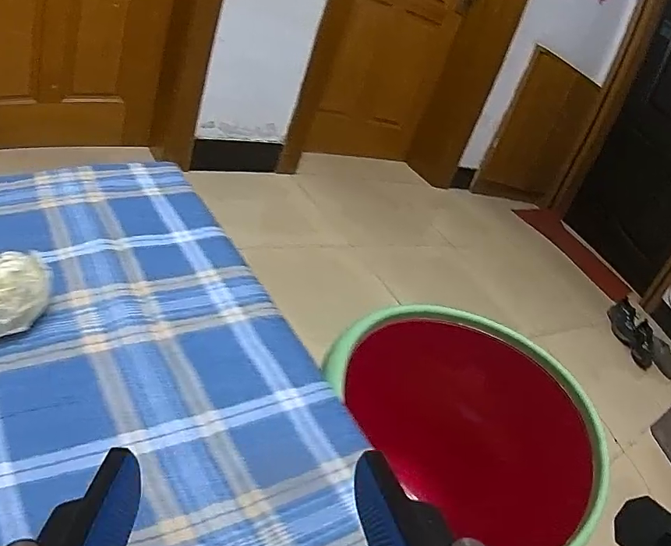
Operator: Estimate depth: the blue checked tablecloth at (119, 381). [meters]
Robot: 0.22
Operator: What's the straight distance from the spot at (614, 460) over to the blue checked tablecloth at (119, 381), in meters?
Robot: 1.47
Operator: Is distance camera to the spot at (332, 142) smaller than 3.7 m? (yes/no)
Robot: Yes
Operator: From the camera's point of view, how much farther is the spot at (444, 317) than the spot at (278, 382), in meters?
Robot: 0.16
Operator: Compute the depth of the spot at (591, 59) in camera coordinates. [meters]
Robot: 2.28
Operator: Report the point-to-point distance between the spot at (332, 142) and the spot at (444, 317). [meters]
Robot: 1.86
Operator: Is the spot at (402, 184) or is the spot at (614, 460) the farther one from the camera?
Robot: spot at (402, 184)
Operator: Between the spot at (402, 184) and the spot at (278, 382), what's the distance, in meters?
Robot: 2.03
